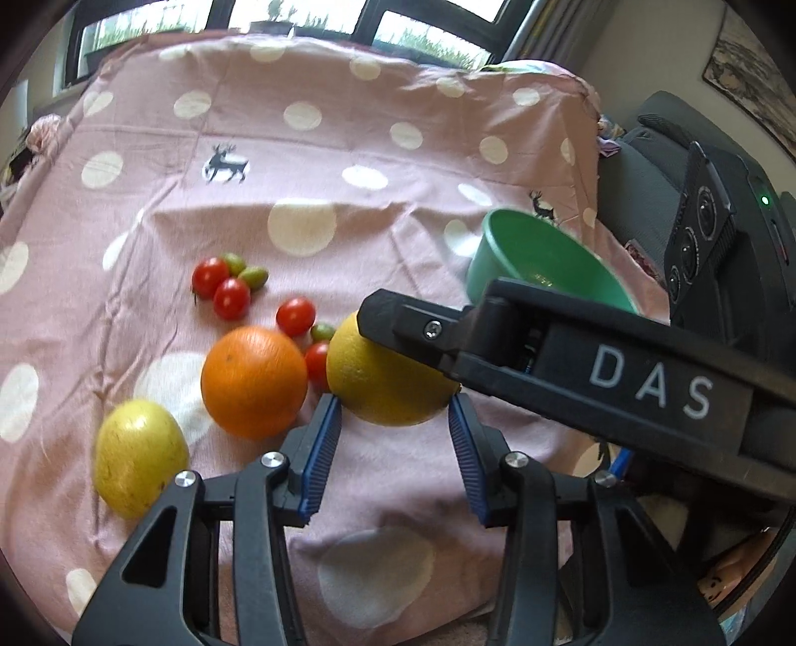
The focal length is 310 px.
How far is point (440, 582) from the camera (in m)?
0.128
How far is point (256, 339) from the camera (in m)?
0.147
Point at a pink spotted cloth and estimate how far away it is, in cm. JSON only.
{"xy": [349, 171], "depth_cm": 39.9}
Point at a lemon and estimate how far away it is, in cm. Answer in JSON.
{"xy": [382, 386], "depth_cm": 10.6}
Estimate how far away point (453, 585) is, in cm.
12.9
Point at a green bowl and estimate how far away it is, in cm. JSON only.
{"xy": [523, 247], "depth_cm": 32.8}
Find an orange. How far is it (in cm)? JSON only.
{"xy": [255, 371], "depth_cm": 13.5}
